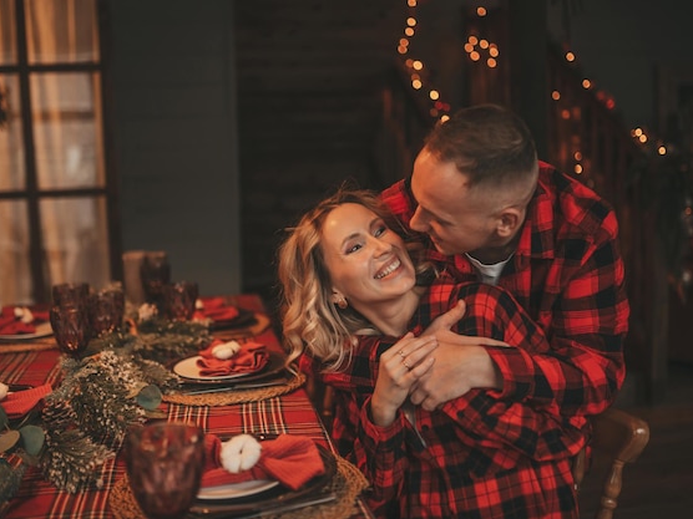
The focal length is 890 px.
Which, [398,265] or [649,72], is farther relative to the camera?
[649,72]

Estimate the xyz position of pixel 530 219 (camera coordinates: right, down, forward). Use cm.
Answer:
(34, -7, 166)

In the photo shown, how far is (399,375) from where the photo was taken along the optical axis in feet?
4.90

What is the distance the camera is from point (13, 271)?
4731 millimetres

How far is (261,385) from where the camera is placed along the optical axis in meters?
1.91

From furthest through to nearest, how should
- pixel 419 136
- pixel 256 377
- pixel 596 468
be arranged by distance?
1. pixel 419 136
2. pixel 596 468
3. pixel 256 377

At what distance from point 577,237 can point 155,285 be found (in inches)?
60.1

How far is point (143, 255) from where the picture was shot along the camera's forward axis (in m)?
2.90

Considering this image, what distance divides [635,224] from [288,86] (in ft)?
11.9

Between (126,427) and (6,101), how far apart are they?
342 centimetres

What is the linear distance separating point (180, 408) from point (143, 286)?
1.09 metres

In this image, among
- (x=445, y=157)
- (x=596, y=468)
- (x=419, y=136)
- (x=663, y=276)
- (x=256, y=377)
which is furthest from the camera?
(x=419, y=136)

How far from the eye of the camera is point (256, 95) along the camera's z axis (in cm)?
740

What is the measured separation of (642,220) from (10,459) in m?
3.80

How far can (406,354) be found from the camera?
4.91 ft

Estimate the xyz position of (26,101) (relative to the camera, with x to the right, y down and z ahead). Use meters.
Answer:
(-1.65, -0.82, 4.54)

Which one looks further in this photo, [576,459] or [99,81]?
[99,81]

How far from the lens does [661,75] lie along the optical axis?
22.8 ft

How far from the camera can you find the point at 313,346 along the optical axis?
1788 millimetres

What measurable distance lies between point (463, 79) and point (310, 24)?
54.2 inches

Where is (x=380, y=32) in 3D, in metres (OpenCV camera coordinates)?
(0.27, -1.81, 7.07)

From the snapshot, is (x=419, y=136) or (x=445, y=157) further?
(x=419, y=136)

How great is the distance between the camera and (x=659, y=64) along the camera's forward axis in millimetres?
6969
